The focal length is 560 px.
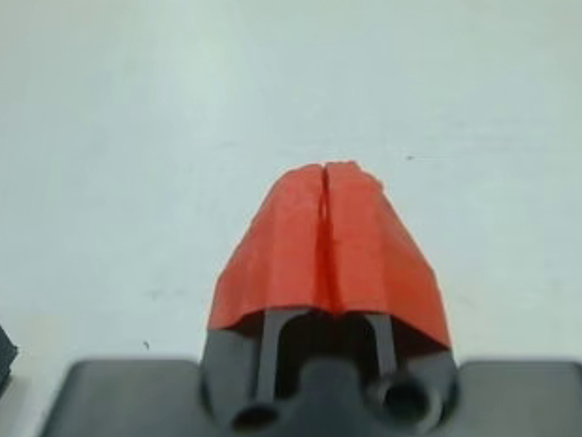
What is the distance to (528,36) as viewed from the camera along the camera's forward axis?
14.36 inches

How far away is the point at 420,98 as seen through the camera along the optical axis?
0.303 m

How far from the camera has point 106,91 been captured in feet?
1.183

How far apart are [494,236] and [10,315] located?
16.9cm

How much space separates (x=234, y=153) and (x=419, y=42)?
17.5 centimetres

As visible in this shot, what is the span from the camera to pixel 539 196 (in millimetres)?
215

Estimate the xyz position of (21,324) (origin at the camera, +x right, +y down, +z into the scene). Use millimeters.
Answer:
(-88, 35, 189)

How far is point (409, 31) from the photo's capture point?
397 mm

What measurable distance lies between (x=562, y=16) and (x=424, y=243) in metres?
0.286

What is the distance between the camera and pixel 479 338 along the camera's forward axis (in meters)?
0.160

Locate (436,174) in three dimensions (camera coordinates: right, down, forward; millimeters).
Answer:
(62, -19, 237)

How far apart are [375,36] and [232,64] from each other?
103mm

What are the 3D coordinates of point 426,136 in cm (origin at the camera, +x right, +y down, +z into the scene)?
(6.5, -3.9, 26.6)

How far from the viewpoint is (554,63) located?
0.322 metres

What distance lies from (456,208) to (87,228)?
148mm

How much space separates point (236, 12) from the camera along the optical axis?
488mm

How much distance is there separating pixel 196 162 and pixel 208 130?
34 millimetres

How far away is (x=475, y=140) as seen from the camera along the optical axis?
10.17 inches
